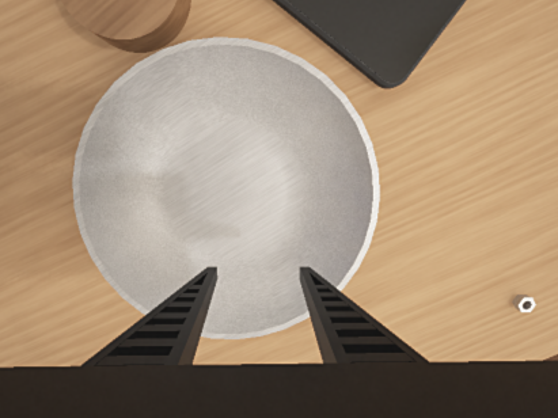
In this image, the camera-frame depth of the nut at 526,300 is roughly 19.4 centimetres.
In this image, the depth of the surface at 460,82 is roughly 17.0 centimetres.
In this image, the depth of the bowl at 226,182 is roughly 16.9 centimetres.
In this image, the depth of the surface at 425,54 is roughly 16.6 centimetres.
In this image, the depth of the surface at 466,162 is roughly 17.9 centimetres.
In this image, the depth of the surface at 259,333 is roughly 15.9 centimetres.
